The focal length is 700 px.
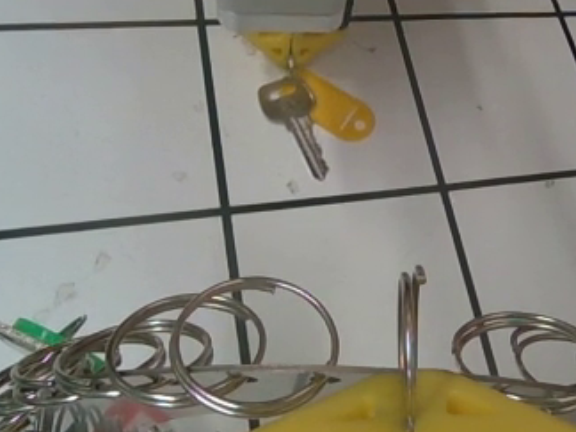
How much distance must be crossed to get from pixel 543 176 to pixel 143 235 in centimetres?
18.7

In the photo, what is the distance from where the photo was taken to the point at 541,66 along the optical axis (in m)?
0.359

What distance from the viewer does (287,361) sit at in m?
0.283

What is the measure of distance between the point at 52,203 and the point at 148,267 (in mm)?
47

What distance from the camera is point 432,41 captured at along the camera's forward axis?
0.356 metres

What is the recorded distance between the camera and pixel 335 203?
1.026 ft

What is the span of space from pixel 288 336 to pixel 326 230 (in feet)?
0.160

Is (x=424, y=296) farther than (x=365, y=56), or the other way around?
(x=365, y=56)

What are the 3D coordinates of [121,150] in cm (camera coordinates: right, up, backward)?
(-7.0, 2.9, -31.1)

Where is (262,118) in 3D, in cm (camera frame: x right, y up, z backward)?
(-1.1, 4.5, -32.5)

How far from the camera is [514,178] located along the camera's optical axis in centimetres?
32.9

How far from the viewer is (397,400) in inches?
3.24

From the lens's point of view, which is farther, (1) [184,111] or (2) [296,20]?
(1) [184,111]

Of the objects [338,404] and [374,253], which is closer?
[338,404]

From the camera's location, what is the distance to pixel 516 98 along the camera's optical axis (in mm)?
348

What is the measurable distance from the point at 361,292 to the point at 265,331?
43mm

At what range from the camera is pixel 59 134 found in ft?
1.018

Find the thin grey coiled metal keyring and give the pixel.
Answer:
(304, 372)
